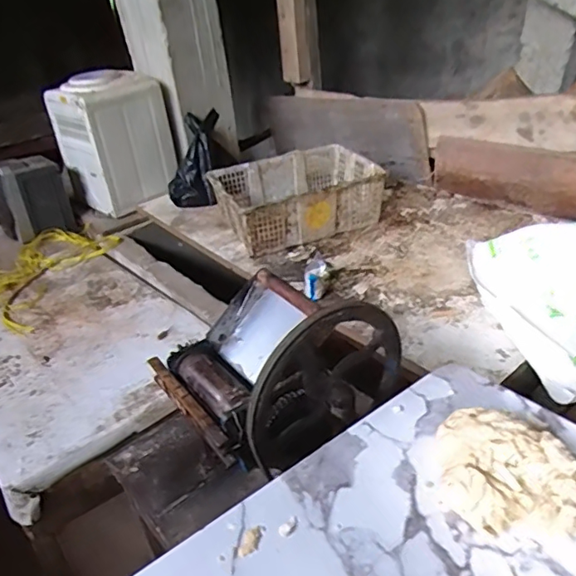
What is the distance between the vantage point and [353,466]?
24.46 inches

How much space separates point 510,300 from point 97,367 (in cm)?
91.9

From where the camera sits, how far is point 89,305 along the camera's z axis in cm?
148.0

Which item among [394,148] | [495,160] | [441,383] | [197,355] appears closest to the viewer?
[441,383]

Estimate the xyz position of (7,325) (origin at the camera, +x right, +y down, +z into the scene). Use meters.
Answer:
(-0.740, 0.100, 1.416)

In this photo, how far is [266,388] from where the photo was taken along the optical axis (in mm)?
650

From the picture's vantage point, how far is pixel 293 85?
7.360ft

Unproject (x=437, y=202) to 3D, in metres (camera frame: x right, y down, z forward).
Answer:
(0.484, -0.275, 1.731)

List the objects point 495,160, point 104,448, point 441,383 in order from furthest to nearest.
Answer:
1. point 495,160
2. point 104,448
3. point 441,383

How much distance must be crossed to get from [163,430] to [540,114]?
1.308 m

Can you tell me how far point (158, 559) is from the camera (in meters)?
0.545

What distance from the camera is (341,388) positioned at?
72.1 cm

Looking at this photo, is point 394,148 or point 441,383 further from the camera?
point 394,148

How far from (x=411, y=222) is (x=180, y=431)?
0.982 m

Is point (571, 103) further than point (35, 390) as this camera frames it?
Yes

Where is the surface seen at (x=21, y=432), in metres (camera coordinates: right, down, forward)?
(-0.528, 0.287, 1.064)

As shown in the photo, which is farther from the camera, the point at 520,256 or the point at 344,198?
the point at 344,198

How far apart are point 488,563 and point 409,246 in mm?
1072

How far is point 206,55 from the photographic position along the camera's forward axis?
6.230ft

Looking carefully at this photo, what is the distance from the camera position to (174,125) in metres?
2.191

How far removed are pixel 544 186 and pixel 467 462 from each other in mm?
1261

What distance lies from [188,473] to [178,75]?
158.2cm

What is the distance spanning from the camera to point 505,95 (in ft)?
5.174
